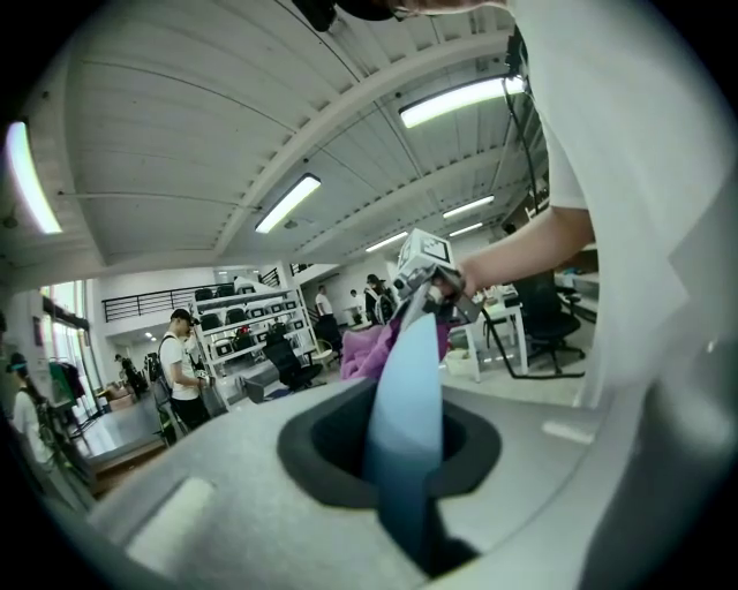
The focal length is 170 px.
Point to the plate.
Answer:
(409, 426)

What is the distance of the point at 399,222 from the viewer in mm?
4311

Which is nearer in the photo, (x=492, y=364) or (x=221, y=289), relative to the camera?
(x=492, y=364)

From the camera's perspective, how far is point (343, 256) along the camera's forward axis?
16.117ft

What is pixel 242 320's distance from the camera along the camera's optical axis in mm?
2281

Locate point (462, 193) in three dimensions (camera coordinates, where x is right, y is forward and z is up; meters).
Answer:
(1.979, 3.535, 2.348)

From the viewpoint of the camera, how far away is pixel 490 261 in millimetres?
269

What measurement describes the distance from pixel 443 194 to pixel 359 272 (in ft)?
10.40

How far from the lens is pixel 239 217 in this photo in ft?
5.93

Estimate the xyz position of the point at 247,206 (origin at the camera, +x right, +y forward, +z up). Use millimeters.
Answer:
(-1608, 1711, 1055)

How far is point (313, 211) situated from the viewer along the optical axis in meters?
2.75

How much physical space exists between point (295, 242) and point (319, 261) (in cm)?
95.5

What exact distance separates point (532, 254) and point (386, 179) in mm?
2887

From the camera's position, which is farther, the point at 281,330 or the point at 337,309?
the point at 337,309

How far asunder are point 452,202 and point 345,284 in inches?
151.92

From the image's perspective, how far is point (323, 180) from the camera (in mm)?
2098

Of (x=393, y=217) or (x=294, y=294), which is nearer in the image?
(x=294, y=294)

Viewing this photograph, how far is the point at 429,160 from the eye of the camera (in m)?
2.27
